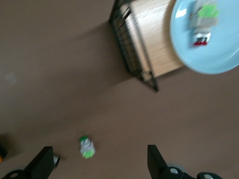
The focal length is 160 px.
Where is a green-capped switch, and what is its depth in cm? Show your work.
Location: (87, 147)
Edges: (83, 135), (90, 157)
Apparent size = √((90 - 83)² + (157 - 135)²) = 23 px
Physical size ≈ 7.1 cm
Depth = focal length · physical size / apparent size = 160 · 7.1 / 23 = 49.4 cm
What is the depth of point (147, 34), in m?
0.304
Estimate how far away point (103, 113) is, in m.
0.503
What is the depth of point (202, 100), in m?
0.518
